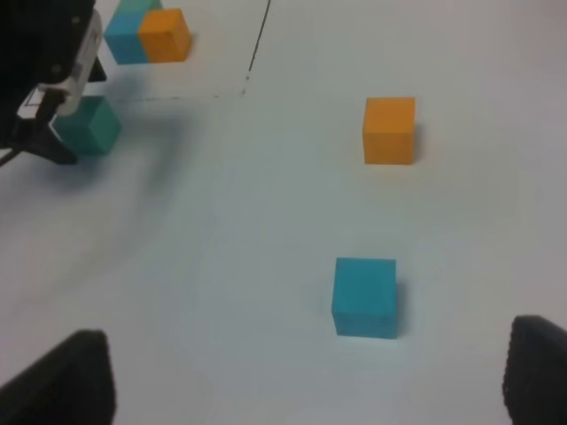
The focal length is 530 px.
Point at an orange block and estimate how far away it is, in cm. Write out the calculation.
Position in the image: (389, 130)
Edge pixels: (388, 97), (388, 164)
Span in pixels = 164 - 97 = 67 px
Physical span ≈ 5.6 cm
Depth = focal length * physical span / span in pixels = 530 * 5.6 / 67 = 44.3 cm
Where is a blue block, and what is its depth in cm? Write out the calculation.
Position in the image: (363, 298)
Edge pixels: (364, 336), (367, 259)
Span in pixels = sqrt((367 - 364)^2 + (336 - 259)^2) = 77 px
Physical span ≈ 5.4 cm
Depth = focal length * physical span / span in pixels = 530 * 5.4 / 77 = 37.2 cm
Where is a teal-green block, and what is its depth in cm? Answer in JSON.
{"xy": [89, 127], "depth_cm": 51.0}
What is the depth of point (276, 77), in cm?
56.9
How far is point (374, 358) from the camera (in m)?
0.365
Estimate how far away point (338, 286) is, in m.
0.361
